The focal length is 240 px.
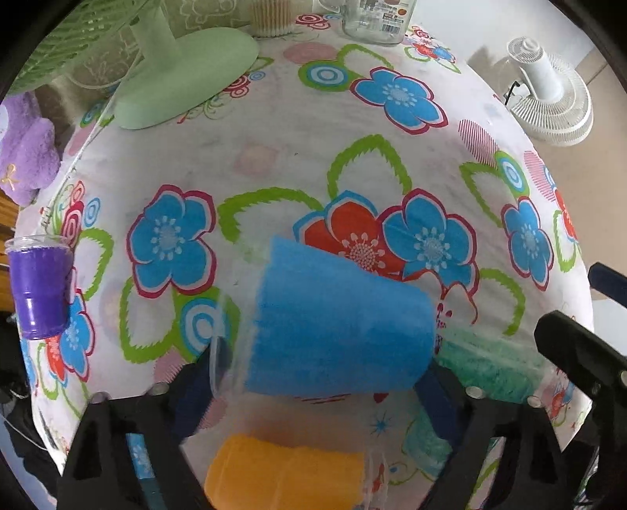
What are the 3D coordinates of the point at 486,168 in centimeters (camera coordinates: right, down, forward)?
(14.7, -9.0, 15.5)

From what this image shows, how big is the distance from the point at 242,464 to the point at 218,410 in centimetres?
4.9

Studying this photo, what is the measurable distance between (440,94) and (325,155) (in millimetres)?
155

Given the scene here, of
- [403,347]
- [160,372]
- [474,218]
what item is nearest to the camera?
[403,347]

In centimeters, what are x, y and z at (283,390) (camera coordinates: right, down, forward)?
(-1.2, 4.4, 8.3)

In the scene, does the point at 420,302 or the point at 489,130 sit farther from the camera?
the point at 489,130

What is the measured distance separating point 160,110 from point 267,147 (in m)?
0.122

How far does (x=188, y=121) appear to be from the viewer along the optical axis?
0.152m

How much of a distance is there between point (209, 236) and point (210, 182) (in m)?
0.039

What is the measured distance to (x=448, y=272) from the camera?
141 millimetres

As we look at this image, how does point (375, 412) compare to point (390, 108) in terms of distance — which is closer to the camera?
point (375, 412)

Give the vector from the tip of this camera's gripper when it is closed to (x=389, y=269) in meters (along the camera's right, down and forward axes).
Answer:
(0.044, -0.037, 0.009)

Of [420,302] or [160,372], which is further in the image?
[160,372]

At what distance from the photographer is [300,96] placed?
15.7 cm

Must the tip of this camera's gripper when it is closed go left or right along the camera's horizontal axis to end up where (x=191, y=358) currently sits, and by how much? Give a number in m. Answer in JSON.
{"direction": "left", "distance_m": 0.077}

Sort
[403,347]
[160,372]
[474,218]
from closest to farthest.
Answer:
[403,347], [160,372], [474,218]

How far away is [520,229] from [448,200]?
0.082m

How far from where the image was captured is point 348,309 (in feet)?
0.264

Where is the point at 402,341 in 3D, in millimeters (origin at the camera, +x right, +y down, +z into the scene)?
(33, 26, 84)

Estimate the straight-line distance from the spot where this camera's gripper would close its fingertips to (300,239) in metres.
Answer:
0.056

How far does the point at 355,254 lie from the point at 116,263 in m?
0.172

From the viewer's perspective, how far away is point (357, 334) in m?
0.080

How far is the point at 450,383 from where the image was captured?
76 mm

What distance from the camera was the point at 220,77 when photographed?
151 mm

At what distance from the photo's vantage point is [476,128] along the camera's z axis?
16.2cm

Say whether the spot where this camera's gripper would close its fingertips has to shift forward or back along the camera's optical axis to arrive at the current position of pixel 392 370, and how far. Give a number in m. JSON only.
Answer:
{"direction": "back", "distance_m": 0.046}

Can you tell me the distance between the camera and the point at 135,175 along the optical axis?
14.4cm
